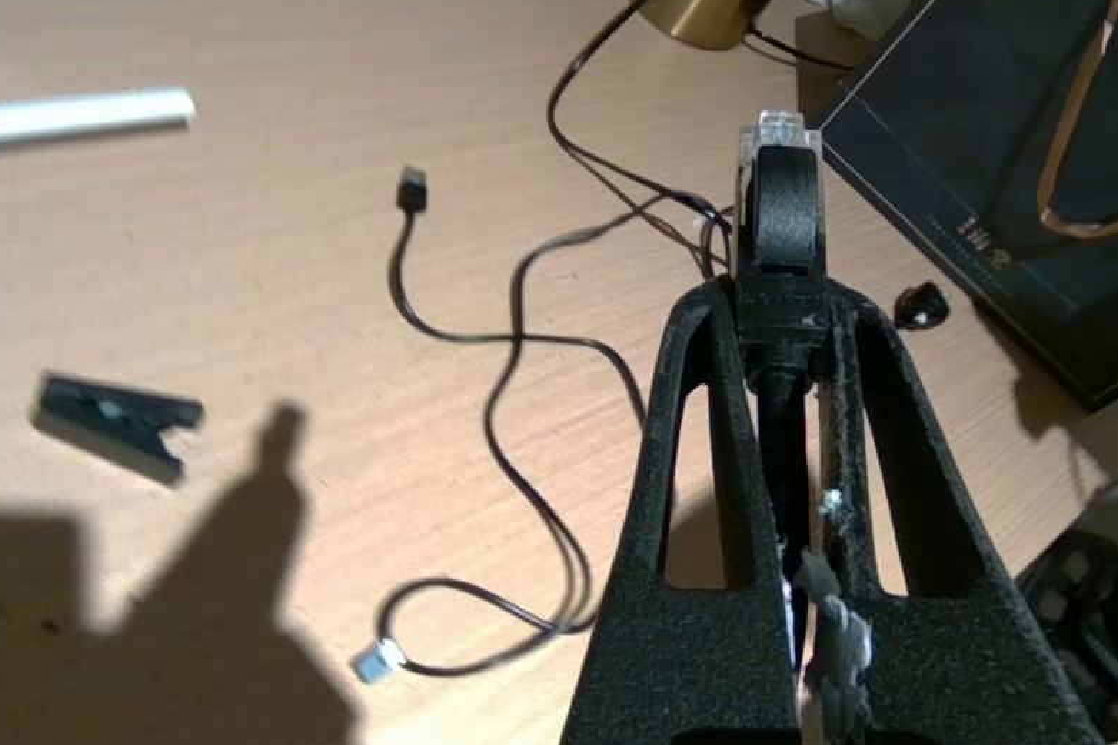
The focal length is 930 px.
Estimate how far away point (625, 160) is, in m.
0.636
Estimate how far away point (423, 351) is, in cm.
47.8
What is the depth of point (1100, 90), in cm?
62.2
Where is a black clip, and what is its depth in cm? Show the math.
Position in the image: (105, 419)
Edges: (104, 456), (126, 389)
Size in the image = sqrt((126 - 104)^2 + (456 - 389)^2) = 71 px
Physical size: about 2.8 cm
Depth = focal length * physical size / size in the image = 930 * 2.8 / 71 = 36.7 cm
